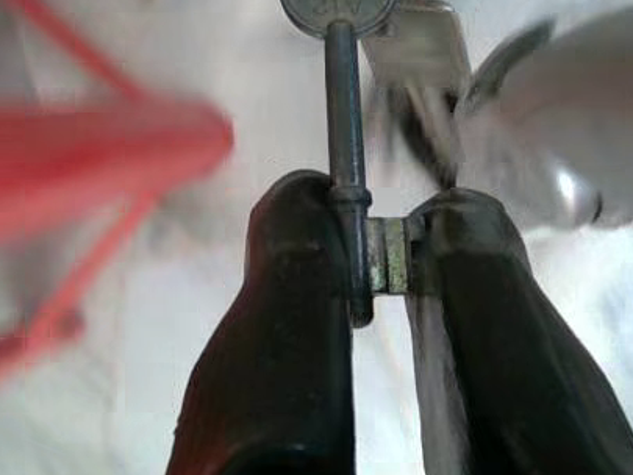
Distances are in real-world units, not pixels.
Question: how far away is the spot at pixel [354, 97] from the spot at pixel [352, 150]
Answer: It's about 1.1 cm.

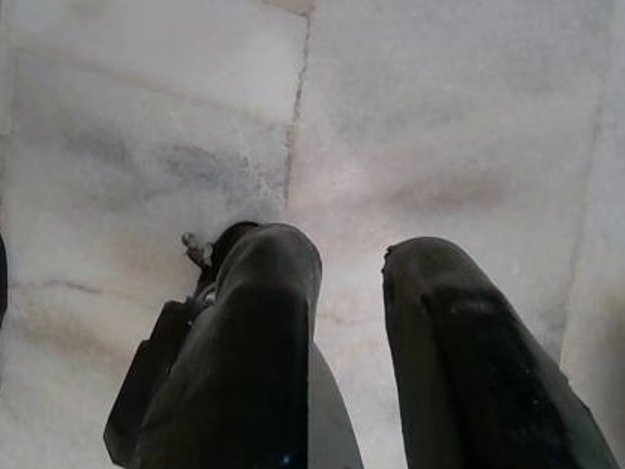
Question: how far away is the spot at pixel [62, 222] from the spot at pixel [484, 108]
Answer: It's about 46.6 cm.

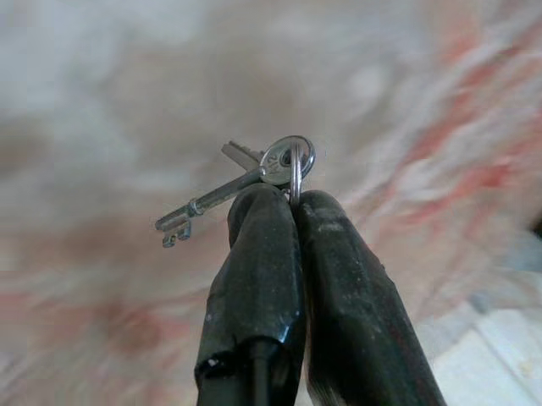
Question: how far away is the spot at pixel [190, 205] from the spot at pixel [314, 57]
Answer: It's about 8.9 cm.

